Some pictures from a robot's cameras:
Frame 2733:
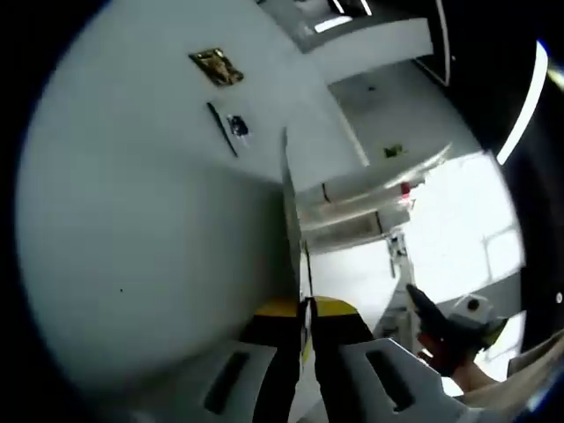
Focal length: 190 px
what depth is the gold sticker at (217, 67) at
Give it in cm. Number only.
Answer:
13.9
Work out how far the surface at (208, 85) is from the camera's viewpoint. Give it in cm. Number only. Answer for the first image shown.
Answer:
13.0
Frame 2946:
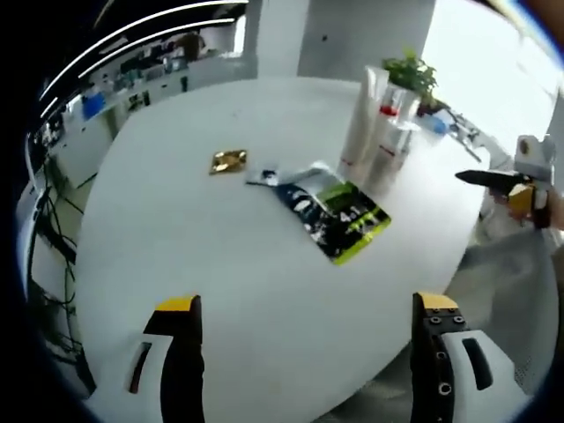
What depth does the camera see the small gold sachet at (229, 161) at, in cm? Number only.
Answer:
29.7
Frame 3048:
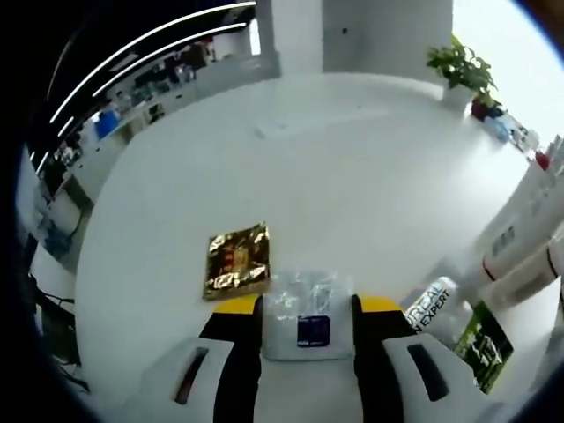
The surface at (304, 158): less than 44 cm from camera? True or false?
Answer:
true
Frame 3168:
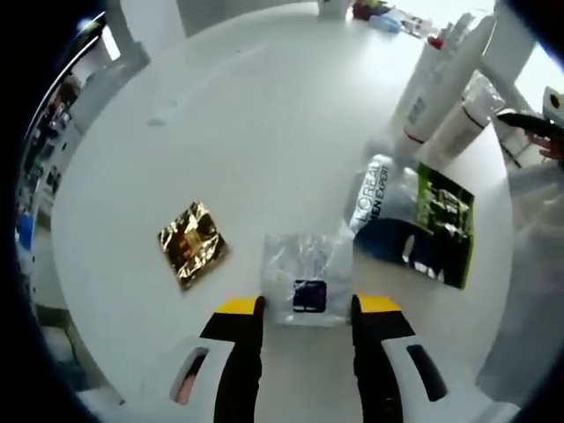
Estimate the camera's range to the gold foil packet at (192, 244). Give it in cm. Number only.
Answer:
14.6
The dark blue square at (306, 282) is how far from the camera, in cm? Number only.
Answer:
11.9
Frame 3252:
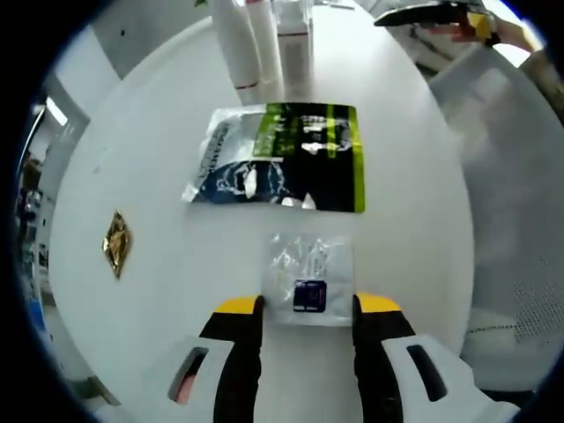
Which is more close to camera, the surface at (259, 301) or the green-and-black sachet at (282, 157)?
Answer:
surface at (259, 301)
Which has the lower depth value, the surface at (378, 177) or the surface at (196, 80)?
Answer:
surface at (378, 177)
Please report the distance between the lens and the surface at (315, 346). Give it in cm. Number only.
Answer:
11.2
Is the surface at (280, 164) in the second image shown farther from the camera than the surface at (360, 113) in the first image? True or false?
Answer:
false
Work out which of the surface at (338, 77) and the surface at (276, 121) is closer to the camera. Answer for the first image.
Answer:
surface at (276, 121)
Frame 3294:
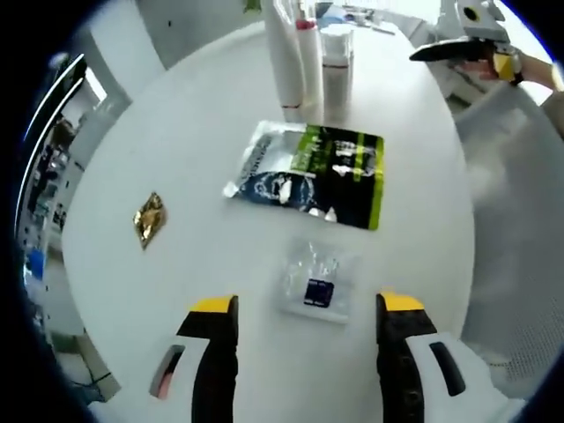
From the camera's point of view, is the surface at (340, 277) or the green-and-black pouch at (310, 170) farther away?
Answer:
green-and-black pouch at (310, 170)
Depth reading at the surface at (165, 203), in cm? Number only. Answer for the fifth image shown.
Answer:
14.8
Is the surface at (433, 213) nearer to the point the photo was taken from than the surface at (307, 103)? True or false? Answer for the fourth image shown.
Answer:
true
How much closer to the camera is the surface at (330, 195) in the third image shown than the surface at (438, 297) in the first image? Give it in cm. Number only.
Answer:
146.1
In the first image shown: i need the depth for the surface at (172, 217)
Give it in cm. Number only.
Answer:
8.8
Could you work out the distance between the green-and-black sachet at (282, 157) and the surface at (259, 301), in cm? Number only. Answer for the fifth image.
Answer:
11.1
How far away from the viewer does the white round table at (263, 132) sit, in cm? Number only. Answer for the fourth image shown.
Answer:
18.2
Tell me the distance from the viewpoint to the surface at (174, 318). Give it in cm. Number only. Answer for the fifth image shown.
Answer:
11.8
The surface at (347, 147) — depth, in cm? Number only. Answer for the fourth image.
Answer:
17.6
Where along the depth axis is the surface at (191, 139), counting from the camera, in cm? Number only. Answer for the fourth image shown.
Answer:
18.4
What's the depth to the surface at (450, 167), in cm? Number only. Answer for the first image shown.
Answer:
177.3
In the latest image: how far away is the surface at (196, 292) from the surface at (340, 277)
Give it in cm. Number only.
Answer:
13.6
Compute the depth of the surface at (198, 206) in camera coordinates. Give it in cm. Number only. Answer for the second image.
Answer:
23.1
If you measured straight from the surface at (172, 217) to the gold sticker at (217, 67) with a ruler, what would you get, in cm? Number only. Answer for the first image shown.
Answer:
17.2
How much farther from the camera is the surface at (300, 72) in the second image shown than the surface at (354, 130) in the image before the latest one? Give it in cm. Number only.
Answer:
231.1
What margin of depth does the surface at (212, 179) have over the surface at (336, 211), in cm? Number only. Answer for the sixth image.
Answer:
3.1
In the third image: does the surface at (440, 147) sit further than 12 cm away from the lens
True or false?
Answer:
true
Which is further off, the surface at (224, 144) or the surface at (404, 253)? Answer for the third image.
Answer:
surface at (224, 144)
